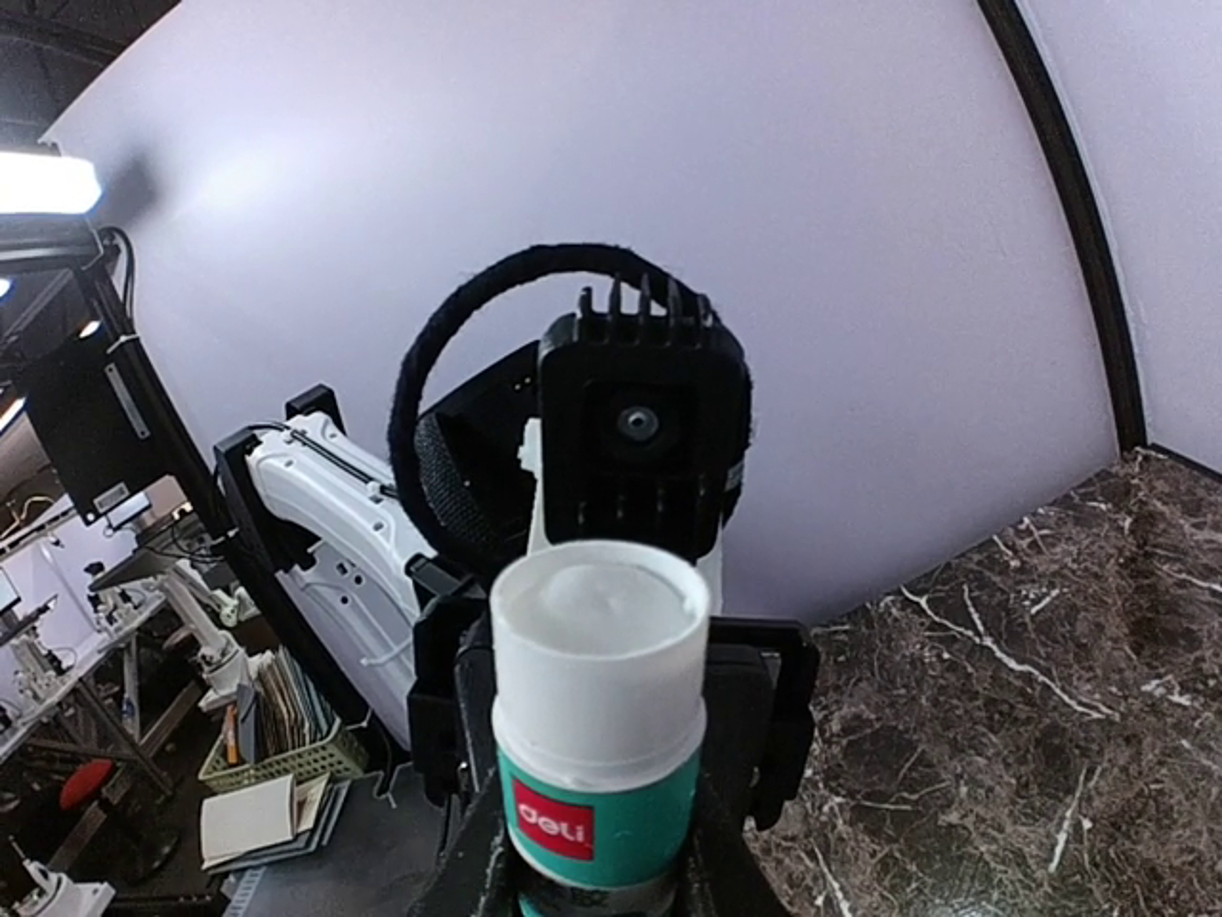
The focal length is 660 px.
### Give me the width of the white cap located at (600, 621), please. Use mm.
20 mm.

